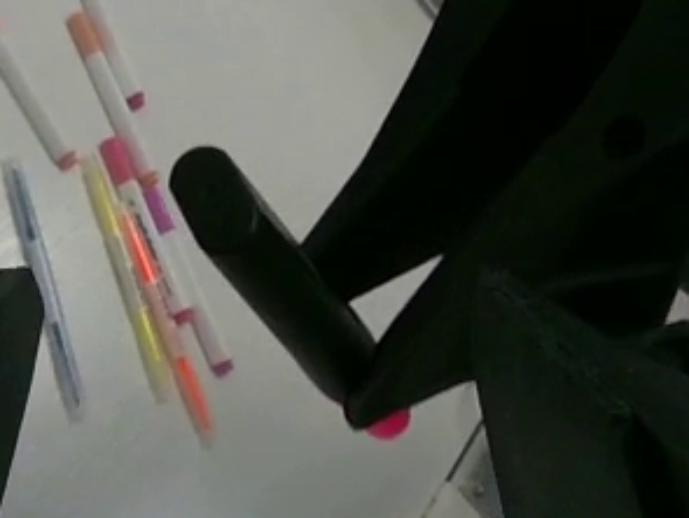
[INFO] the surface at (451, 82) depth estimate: 20.0 cm
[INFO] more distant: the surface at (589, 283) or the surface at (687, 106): the surface at (589, 283)
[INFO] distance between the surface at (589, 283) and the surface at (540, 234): 2.1 cm
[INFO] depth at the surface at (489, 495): 66.3 cm
